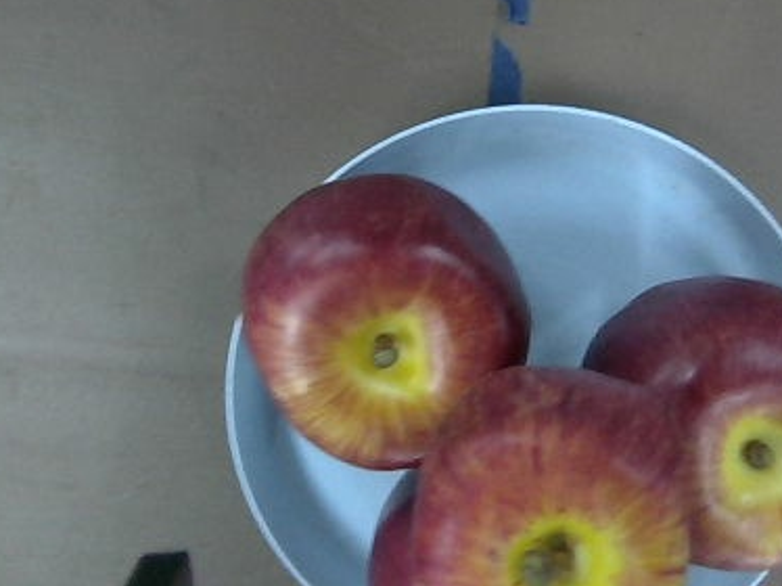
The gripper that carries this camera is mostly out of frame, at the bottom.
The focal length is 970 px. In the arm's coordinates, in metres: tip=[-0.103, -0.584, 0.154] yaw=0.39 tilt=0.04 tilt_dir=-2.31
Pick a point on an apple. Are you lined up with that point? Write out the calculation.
Apple: pixel (548, 553)
Going straight down, the gripper lands at: (480, 497)
Offset right in the image ≈ 0.014 m
Offset up in the image ≈ -0.013 m
Image right, in the arm's axes = (cos(yaw), sin(yaw)) = (cos(0.39), sin(0.39)) = (0.925, 0.380)
Image up, in the arm's axes = (-sin(yaw), cos(yaw)) = (-0.380, 0.925)
Move = offset right × image right + offset up × image up = 0.014 × (0.925, 0.380) + (-0.013) × (-0.380, 0.925) = (0.018, -0.007) m
Goal = tip + move = (-0.103, -0.584) + (0.018, -0.007) = (-0.085, -0.591) m
Length of the move = √(0.018² + (-0.007)²) = 0.019 m
Lined up (within 0.02 m)? 0.019 < 0.02, so yes
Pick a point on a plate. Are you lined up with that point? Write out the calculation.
Plate: pixel (617, 210)
Going straight down, the gripper lands at: (480, 497)
Offset right in the image ≈ 0.046 m
Offset up in the image ≈ 0.045 m
Image right, in the arm's axes = (cos(yaw), sin(yaw)) = (cos(0.39), sin(0.39)) = (0.925, 0.380)
Image up, in the arm's axes = (-sin(yaw), cos(yaw)) = (-0.380, 0.925)
Move = offset right × image right + offset up × image up = 0.046 × (0.925, 0.380) + 0.045 × (-0.380, 0.925) = (0.025, 0.059) m
Goal = tip + move = (-0.103, -0.584) + (0.025, 0.059) = (-0.078, -0.525) m
Length of the move = √(0.025² + 0.059²) = 0.064 m
Lined up (within 0.02 m)? 0.064 ≥ 0.02, so no
